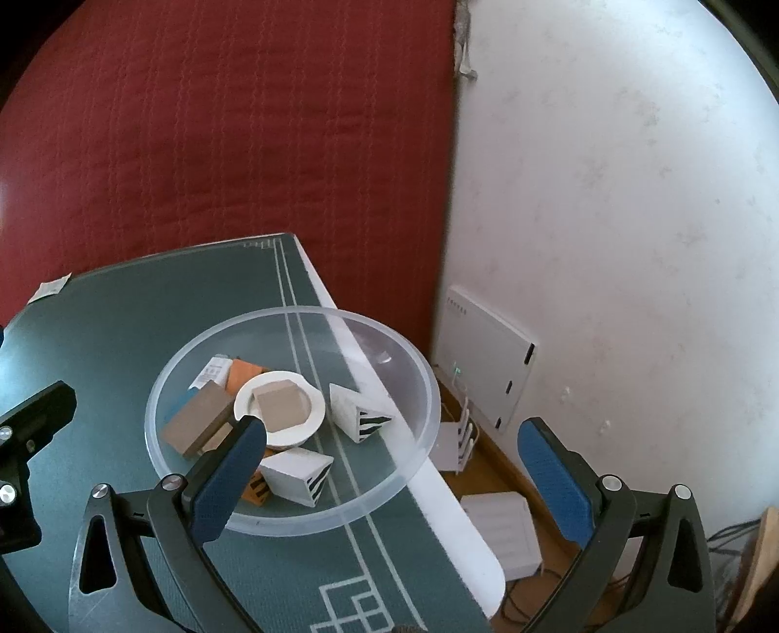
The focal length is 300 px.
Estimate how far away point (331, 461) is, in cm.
18.6
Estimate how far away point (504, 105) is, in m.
0.59
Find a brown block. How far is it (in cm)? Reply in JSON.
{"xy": [209, 407], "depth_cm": 17.8}
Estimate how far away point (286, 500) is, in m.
0.16
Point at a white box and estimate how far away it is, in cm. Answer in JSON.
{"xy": [358, 416], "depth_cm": 19.2}
